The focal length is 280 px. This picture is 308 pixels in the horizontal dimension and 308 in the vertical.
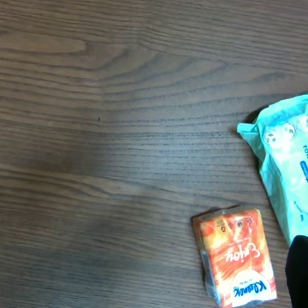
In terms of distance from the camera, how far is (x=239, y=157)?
26.6cm

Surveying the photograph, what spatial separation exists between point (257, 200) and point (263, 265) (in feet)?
0.188

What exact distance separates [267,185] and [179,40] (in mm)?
156

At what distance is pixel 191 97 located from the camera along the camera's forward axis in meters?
0.262

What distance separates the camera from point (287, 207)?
24.4 cm

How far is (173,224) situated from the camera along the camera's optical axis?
25.6 cm

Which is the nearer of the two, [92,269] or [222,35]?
[92,269]

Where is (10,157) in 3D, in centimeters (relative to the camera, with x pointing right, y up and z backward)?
(-13.0, -0.3, -24.0)

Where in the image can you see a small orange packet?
[236, 255]

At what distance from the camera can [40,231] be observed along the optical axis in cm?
24.2

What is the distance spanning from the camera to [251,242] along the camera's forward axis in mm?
237

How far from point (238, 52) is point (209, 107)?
2.32 inches

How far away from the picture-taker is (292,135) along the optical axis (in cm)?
24.3

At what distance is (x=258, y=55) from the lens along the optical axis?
0.272 m

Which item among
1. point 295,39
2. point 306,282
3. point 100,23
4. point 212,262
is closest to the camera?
point 306,282

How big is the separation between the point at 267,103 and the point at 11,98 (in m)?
0.237

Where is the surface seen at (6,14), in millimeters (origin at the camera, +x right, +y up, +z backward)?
(-137, 130, -244)

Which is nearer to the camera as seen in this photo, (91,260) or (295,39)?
(91,260)
